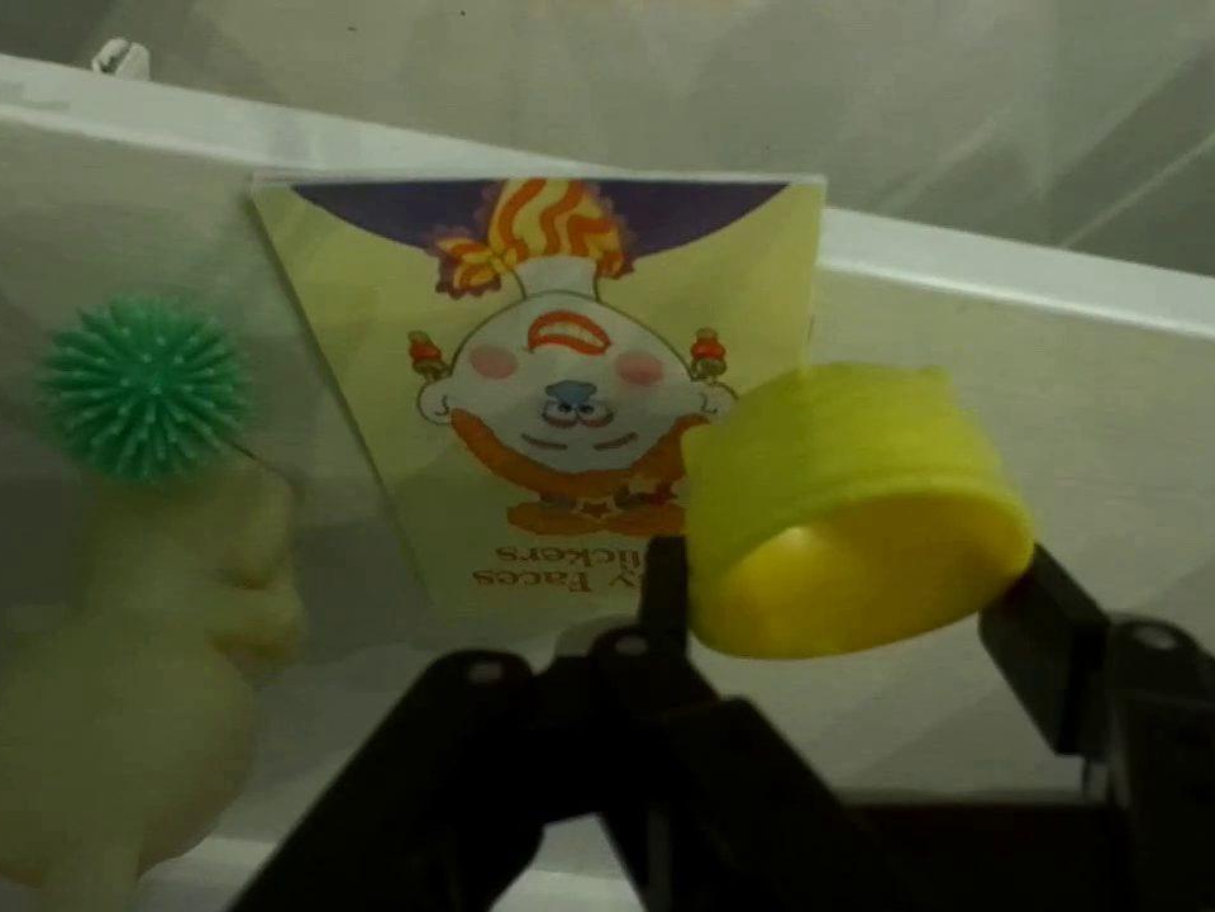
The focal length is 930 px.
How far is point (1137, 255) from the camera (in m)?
0.53
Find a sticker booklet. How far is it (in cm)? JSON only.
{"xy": [549, 379], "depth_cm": 20.0}
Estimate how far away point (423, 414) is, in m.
0.21
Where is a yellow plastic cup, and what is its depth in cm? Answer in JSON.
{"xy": [835, 438], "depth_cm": 13.4}
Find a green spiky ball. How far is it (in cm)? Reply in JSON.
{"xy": [147, 389], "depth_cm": 17.3}
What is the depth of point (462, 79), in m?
0.45
